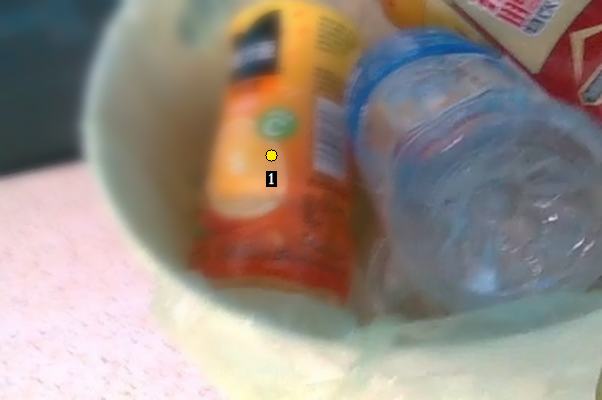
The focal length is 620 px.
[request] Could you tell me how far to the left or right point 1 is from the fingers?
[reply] Around 6 millimetres to the left.
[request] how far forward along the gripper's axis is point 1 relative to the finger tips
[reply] Point 1: 143 millimetres.
